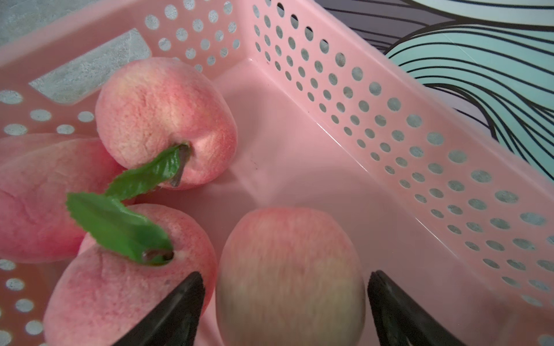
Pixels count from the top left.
The end effector points straight at the pink basket at (353, 146) after shifting 0.060 meters to the right and 0.032 meters up.
The Euclidean distance from the gripper fingertips to the peach at (108, 290) is 0.076 meters.
In the pointing direction, the distance still to close between the jaws and the pink basket at (353, 146) is 0.095 meters.
